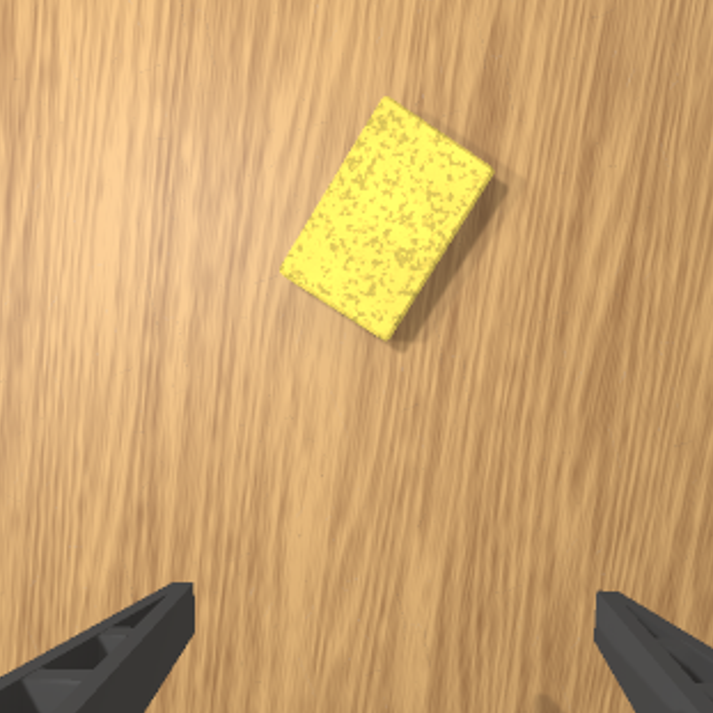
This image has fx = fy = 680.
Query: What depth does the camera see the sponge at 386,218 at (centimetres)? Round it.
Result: 36 cm
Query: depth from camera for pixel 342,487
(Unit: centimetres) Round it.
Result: 39 cm
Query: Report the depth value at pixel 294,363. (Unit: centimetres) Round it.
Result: 39 cm
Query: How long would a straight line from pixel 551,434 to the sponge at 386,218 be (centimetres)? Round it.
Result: 15 cm
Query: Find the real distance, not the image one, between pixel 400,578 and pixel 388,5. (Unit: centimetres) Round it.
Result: 32 cm
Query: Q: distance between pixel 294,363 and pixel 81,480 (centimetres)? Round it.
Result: 14 cm
